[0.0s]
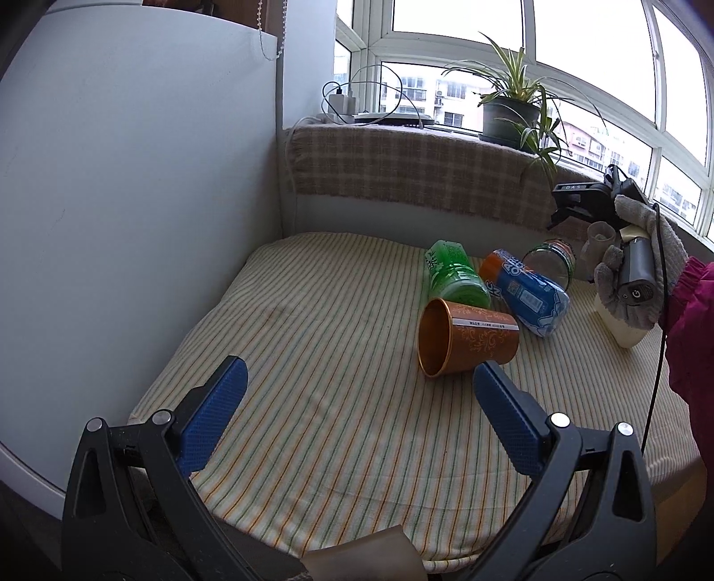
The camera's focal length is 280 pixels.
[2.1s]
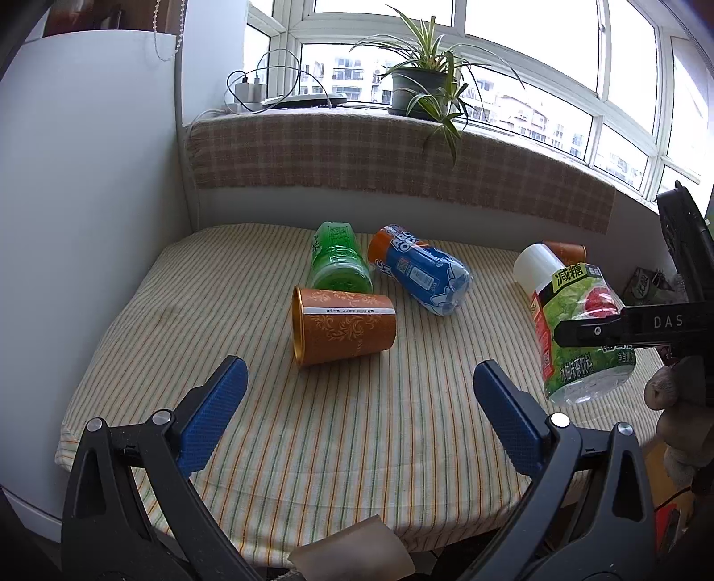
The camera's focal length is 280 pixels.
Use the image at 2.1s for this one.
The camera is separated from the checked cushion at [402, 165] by 43.3 centimeters.
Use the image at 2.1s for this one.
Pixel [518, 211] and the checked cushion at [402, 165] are 25.3 centimeters apart.
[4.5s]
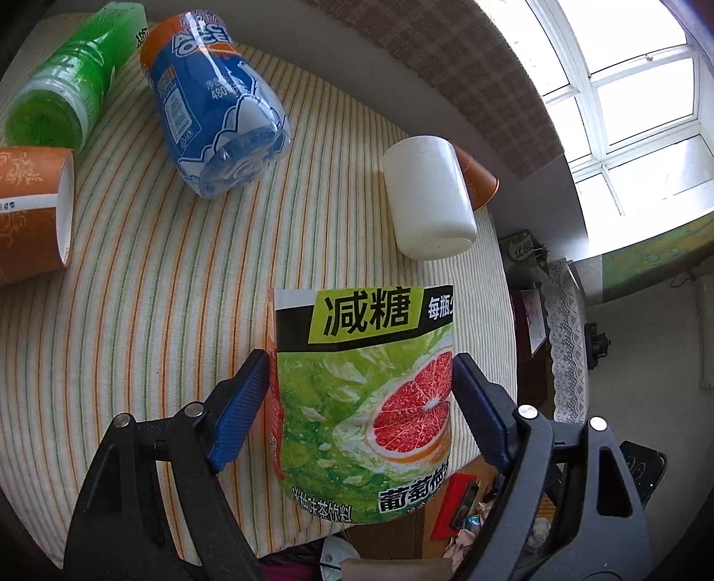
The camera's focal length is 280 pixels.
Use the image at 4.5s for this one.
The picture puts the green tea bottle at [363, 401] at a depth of 8.3 centimeters.
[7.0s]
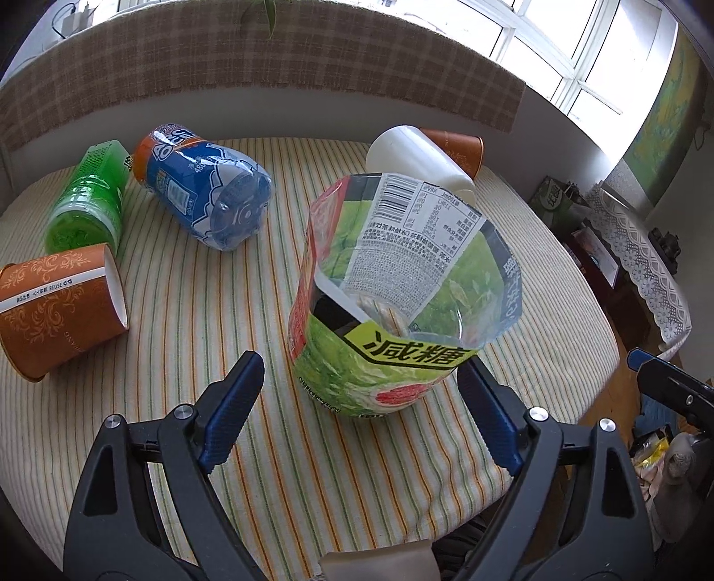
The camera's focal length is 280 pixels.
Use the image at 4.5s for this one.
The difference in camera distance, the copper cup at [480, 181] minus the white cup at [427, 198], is 10.1 centimeters.
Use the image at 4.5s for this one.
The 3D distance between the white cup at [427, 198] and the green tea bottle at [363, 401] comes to 16.5 centimeters.
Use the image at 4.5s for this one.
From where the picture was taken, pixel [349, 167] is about 23.1 centimeters away.
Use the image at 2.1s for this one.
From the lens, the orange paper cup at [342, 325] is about 21.6 centimeters away.
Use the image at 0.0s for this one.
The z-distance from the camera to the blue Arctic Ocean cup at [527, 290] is 28.3 centimeters.
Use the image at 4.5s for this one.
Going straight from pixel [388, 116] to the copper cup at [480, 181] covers 16.1 centimeters.
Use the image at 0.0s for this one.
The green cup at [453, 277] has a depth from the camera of 28.4 centimeters.
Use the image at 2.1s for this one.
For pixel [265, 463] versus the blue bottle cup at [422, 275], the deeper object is the blue bottle cup at [422, 275].
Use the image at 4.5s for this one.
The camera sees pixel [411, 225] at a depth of 20.9 centimeters.
